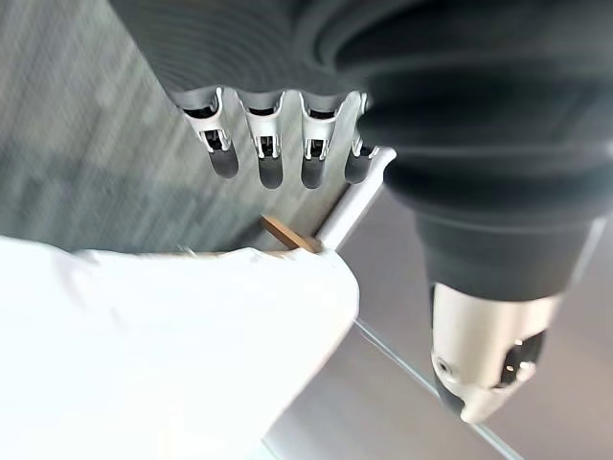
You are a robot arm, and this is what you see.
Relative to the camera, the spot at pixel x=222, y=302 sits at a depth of 18.2 inches.
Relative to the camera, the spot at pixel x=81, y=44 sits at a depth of 20.1 inches.
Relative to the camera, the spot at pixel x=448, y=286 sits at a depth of 3.5 inches.
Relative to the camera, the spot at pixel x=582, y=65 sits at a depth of 1.8 inches.
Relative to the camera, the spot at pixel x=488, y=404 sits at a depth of 4.6 inches.
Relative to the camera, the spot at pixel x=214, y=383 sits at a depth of 16.1 inches.
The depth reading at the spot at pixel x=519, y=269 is 2.9 inches.
